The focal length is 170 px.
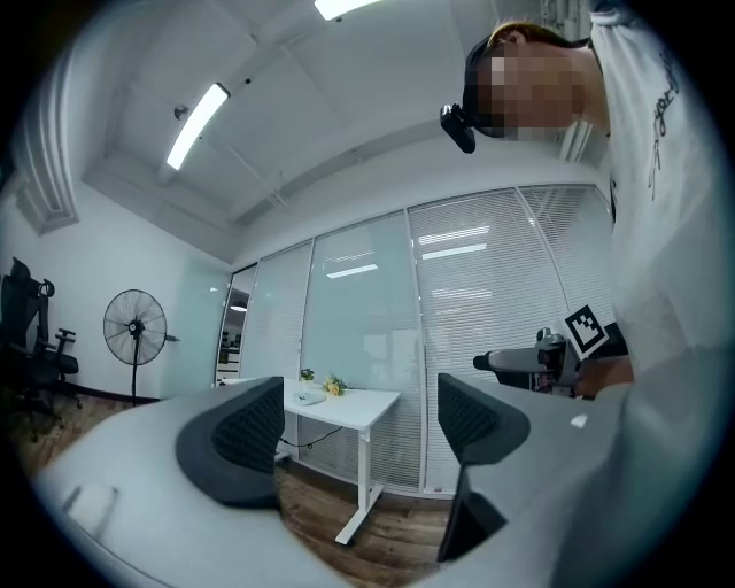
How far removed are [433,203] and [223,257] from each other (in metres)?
3.446

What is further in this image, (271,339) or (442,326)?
(271,339)

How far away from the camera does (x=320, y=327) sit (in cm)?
153.1

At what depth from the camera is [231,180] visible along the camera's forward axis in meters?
2.038

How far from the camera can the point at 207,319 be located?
2175 mm

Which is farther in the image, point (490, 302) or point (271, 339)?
point (271, 339)

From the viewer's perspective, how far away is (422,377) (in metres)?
1.058

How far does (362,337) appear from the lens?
1.347 metres

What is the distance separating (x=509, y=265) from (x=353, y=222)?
1.487m

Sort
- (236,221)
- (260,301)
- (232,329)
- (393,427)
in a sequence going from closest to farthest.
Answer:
1. (393,427)
2. (260,301)
3. (232,329)
4. (236,221)

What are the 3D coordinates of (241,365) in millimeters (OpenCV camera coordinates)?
(-1607, 940, 1833)

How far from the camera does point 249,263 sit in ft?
8.060

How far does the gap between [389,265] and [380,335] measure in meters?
0.584

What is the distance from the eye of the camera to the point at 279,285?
197.8 centimetres

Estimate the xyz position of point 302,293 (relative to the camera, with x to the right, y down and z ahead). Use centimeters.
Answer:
(-68.4, 1.0, 176.1)

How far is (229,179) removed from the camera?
2.002 m

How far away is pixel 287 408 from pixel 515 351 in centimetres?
91.8
